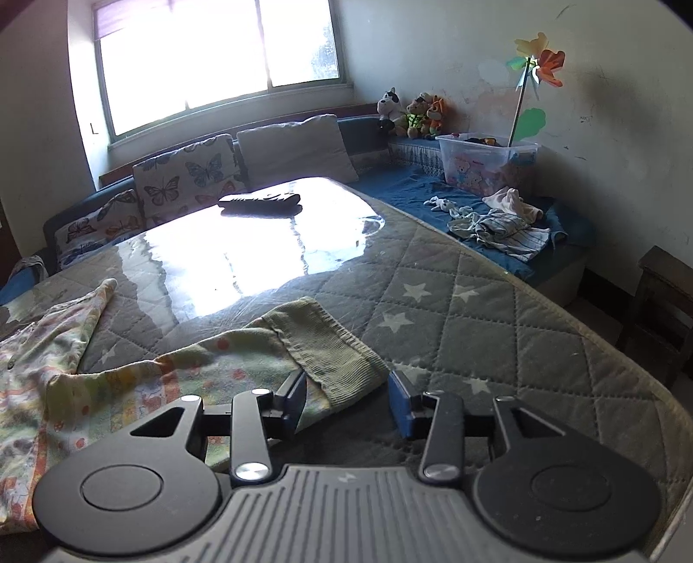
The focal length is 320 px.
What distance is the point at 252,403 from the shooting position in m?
0.09

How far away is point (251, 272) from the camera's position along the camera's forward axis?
0.31 m

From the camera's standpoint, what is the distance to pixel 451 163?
1339 mm

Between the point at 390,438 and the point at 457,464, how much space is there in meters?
0.10

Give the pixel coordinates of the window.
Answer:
[217, 61]

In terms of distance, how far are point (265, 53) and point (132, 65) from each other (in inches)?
45.34

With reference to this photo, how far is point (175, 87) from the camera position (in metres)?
1.93

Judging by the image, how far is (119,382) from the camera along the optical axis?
0.19m

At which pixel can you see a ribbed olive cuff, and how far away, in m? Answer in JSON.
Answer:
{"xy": [329, 342], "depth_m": 0.202}

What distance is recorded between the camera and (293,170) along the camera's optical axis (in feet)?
5.54

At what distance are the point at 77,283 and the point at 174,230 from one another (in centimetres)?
19.7

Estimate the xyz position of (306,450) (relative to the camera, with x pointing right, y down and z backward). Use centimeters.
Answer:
(-2.0, 7.5, -14.9)

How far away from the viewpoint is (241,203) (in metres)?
0.51

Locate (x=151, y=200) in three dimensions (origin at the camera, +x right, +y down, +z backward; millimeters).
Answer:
(-1072, -557, -1484)

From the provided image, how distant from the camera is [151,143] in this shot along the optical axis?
1952 millimetres

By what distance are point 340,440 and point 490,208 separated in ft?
4.05

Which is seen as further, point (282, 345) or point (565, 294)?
point (565, 294)

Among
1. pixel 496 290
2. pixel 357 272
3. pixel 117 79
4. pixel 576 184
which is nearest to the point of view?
pixel 496 290
